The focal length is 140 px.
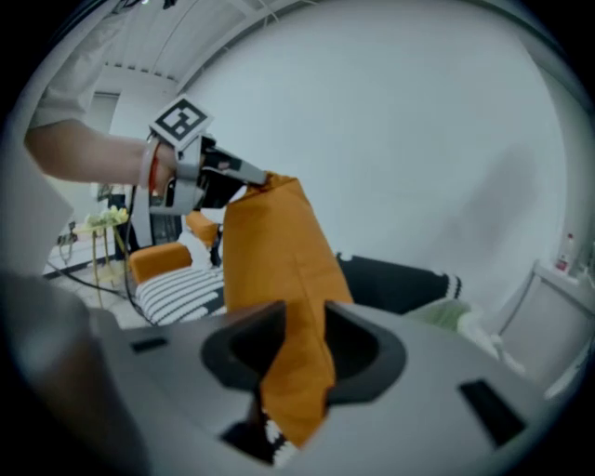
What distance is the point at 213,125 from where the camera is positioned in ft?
3.19

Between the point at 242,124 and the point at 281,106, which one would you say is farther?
the point at 242,124

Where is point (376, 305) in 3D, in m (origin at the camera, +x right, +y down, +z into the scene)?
(0.303, 0.285, 0.477)

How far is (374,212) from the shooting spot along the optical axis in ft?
1.78

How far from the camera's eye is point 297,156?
2.164 feet

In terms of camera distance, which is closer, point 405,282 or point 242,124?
point 405,282

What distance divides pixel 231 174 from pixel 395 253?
24.73 inches

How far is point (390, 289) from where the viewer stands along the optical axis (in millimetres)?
469

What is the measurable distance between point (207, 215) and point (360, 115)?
1.34 metres

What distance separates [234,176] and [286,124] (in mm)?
701

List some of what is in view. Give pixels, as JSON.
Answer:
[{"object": "orange cushion", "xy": [280, 251]}]

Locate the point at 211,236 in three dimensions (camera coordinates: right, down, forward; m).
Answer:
(-0.626, 0.021, 0.885)

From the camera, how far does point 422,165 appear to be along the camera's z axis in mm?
415

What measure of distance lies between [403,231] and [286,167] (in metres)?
0.64

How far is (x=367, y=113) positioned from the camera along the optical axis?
466 millimetres

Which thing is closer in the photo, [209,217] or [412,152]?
[412,152]

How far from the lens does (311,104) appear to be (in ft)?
1.87

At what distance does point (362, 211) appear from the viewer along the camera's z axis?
565mm
